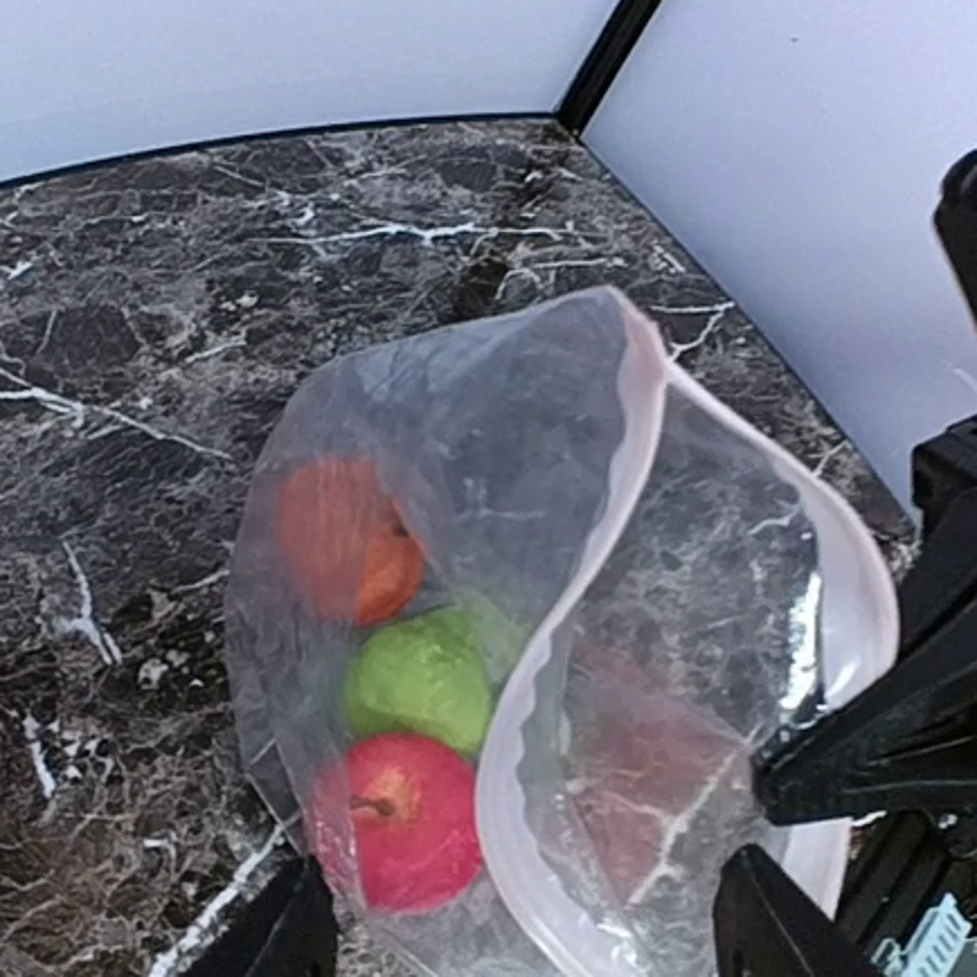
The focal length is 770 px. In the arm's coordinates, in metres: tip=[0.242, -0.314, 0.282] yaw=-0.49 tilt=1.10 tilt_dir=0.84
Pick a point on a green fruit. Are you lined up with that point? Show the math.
Green fruit: pixel (417, 678)
Going straight down, the gripper lands at: (272, 932)
Gap right in the image ≈ 0.041 m
Gap up in the image ≈ 0.107 m
Image right, in the arm's axes = (cos(yaw), sin(yaw)) = (cos(-0.49), sin(-0.49)) = (0.882, -0.471)
Image up, in the arm's axes = (-sin(yaw), cos(yaw)) = (0.471, 0.882)
Move = gap right × image right + gap up × image up = 0.041 × (0.882, -0.471) + 0.107 × (0.471, 0.882) = (0.087, 0.075) m
New position = tip + move = (0.242, -0.314) + (0.087, 0.075) = (0.329, -0.239) m
Length of the move = √(0.087² + 0.075²) = 0.115 m
Lined up (within 0.02 m)? 0.115 ≥ 0.02, so no
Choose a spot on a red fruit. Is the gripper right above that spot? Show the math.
Red fruit: pixel (401, 786)
Going straight down, the gripper lands at: (272, 932)
Gap right in the image ≈ 0.035 m
Gap up in the image ≈ 0.058 m
Image right, in the arm's axes = (cos(yaw), sin(yaw)) = (cos(-0.49), sin(-0.49)) = (0.882, -0.471)
Image up, in the arm's axes = (-sin(yaw), cos(yaw)) = (0.471, 0.882)
Move = gap right × image right + gap up × image up = 0.035 × (0.882, -0.471) + 0.058 × (0.471, 0.882) = (0.058, 0.035) m
New position = tip + move = (0.242, -0.314) + (0.058, 0.035) = (0.300, -0.279) m
Length of the move = √(0.058² + 0.035²) = 0.068 m
Lined up (within 0.02 m)? 0.068 ≥ 0.02, so no
